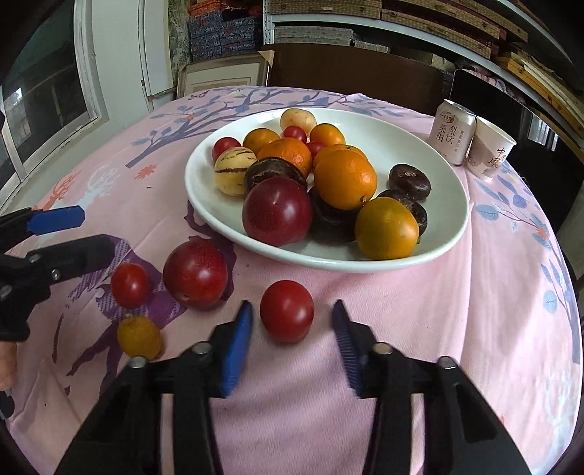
how far away is the white plate seen at 419,255 from the camera in this shot
(a) 11 centimeters
(b) 6 centimeters
(c) 2 centimeters
(d) 4 centimeters
a
Find the depth of the point at 329,80.
(a) 52 centimeters
(b) 84 centimeters
b
Depth to the point at 295,284, please.
(a) 16 centimeters
(b) 24 centimeters
(c) 12 centimeters
c
How far away does the point at 111,344 sit from the point where this was shot?
(a) 11 centimeters
(b) 2 centimeters
(c) 5 centimeters
a
Length of the straight line joining the point at 295,284 and the point at 329,80?
(a) 190 centimeters
(b) 110 centimeters
b
In this photo, does the point at 260,375 lie less than 20 centimeters from the point the shot was taken from?
(a) No
(b) Yes
b
